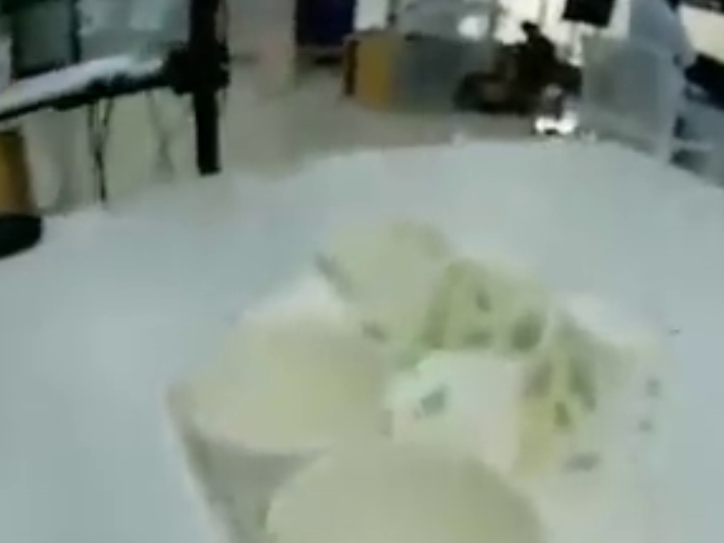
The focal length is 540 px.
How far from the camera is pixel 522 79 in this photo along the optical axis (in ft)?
17.098

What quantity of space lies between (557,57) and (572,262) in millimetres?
5561

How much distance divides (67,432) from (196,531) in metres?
0.107

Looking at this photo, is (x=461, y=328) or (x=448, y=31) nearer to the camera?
(x=461, y=328)

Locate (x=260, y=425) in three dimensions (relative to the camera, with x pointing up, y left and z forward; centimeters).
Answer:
(-4.7, 3.2, 16.1)

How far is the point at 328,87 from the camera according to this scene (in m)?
5.664

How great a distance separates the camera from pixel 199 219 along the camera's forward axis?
0.523 metres

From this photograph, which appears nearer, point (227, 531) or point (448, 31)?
point (227, 531)

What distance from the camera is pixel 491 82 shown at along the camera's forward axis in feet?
16.933

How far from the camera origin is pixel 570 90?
16.922 ft

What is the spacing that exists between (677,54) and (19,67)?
6.016m

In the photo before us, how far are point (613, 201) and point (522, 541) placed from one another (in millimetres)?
627

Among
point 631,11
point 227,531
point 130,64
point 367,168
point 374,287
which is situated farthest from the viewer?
point 631,11

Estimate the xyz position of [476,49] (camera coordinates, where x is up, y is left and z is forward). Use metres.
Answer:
(2.286, -1.083, 5.051)

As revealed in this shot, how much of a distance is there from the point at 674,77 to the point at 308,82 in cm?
456.9

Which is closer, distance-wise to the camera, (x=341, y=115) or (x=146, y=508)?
(x=146, y=508)

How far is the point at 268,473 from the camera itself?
15.6 cm

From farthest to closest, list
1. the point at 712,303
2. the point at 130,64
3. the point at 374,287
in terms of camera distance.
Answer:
the point at 130,64, the point at 712,303, the point at 374,287

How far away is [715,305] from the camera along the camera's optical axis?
413mm

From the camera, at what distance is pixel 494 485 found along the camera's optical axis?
0.129 m

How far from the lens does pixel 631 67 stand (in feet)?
5.668

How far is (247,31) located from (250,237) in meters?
5.885

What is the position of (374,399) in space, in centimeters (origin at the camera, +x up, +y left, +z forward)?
(-4.2, -0.4, 17.3)
